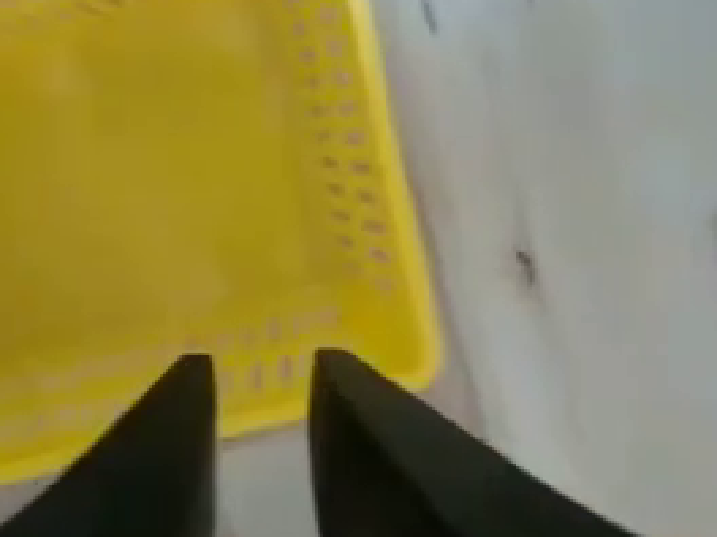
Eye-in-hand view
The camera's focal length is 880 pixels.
1. Would point (607, 484) be more than 40 centimetres from the camera in this shot?
No.
2. Of point (359, 93) and point (558, 210), is the latter farther from the camera?
Yes.
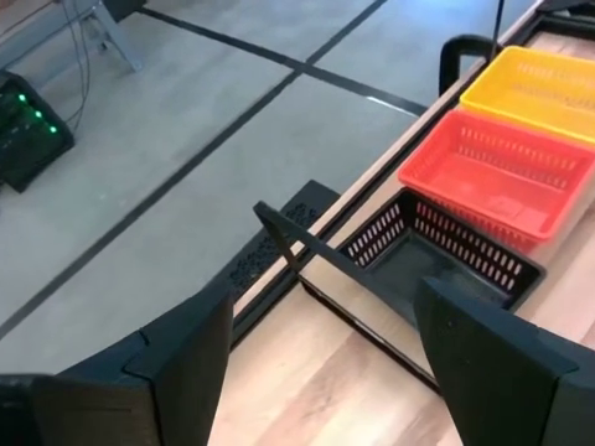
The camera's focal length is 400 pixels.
3. Would point (112, 175) be more than 100 centimetres from the camera in this shot?
Yes.
4. Of point (97, 223) and point (460, 66), is the latter farther from the camera?
No.
